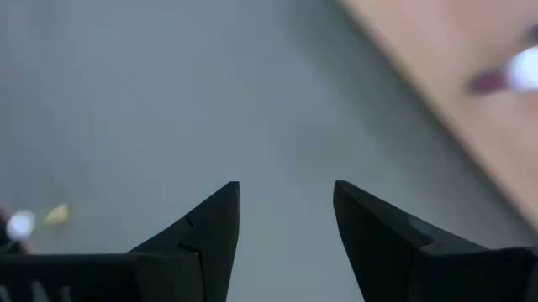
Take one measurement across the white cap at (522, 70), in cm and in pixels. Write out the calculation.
True size: about 2.5 cm
Edge pixels: (522, 51), (522, 90)
Size in the image = 90 - 51 = 39 px
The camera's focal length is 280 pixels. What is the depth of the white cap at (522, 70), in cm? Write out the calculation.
Distance from the camera = focal length * true size / size in the image = 280 * 2.5 / 39 = 17.9 cm
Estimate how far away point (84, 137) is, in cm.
36.7
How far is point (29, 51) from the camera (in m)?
0.379
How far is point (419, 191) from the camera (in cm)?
28.9
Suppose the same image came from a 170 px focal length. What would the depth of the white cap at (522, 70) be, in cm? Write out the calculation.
Distance from the camera = focal length * true size / size in the image = 170 * 2.5 / 39 = 10.9 cm
